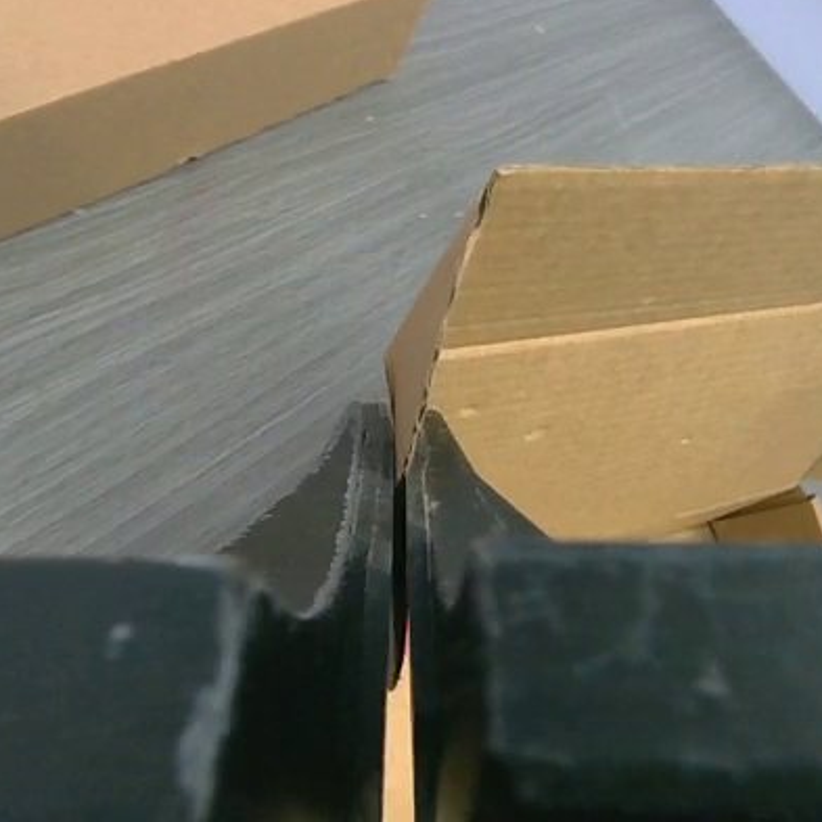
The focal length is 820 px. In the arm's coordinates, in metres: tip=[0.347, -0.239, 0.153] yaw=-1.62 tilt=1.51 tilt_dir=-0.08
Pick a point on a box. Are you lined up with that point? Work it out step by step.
Box: at (11, 17)
Going straight down, the gripper lands at: (197, 621)
Error right in the picture ≈ -0.099 m
Error up in the picture ≈ 0.148 m
Picture right, in the arm's axes = (cos(yaw), sin(yaw)) = (cos(-1.62), sin(-1.62)) = (-0.049, -0.999)
Picture up, in the arm's axes = (-sin(yaw), cos(yaw)) = (0.999, -0.049)
Move = error right * picture right + error up * picture up = -0.099 * (-0.049, -0.999) + 0.148 * (0.999, -0.049) = (0.153, 0.092) m
New position = tip + move = (0.347, -0.239) + (0.153, 0.092) = (0.500, -0.147) m
Distance to move = sqrt(0.153^2 + 0.092^2) = 0.179 m
Lined up (within 0.02 m)? 0.179 >= 0.02, so no
